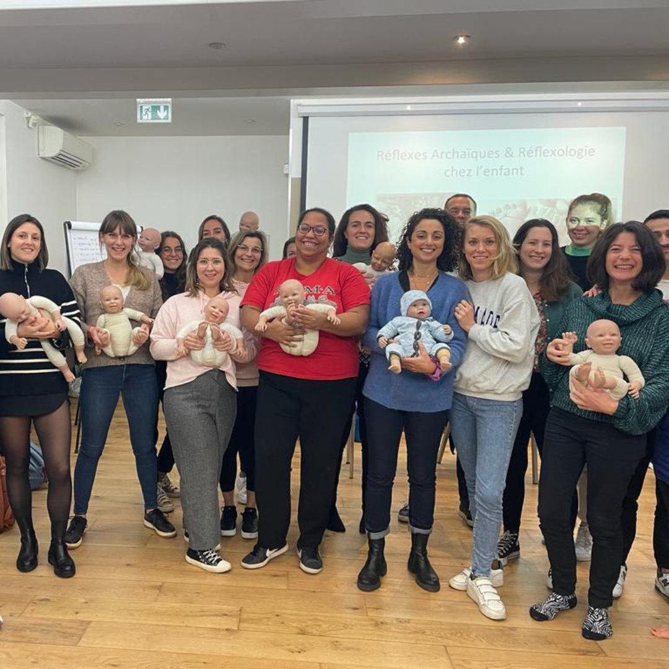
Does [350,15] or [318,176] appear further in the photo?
[318,176]

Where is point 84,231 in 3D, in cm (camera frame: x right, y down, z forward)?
(-286, -118, 593)

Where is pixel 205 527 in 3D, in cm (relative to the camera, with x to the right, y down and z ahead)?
(-60, 90, 241)

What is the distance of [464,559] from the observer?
2.61 metres

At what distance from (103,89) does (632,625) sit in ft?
12.6

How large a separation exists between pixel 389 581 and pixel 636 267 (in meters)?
1.69

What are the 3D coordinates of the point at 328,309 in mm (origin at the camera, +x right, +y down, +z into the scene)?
(-25, -106, 2184)

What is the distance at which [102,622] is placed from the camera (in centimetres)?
201

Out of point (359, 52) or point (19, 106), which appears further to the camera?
point (19, 106)

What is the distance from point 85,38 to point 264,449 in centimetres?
223

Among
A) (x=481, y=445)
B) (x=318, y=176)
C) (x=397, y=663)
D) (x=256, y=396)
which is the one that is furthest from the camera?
(x=318, y=176)

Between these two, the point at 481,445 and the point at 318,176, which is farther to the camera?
the point at 318,176

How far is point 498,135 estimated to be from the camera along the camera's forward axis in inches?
180

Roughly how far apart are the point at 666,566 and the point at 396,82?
2.78 metres

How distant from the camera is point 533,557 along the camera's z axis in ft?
8.72

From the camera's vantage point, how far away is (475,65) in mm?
2807

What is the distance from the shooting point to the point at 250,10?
7.53ft

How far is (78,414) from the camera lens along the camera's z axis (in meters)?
2.96

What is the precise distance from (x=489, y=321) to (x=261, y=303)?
1002 millimetres

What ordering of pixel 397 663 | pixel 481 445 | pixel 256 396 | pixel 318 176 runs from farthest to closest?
pixel 318 176, pixel 256 396, pixel 481 445, pixel 397 663

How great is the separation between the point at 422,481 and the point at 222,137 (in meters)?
5.73

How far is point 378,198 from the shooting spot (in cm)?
487

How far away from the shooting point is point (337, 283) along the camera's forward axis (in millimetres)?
2311
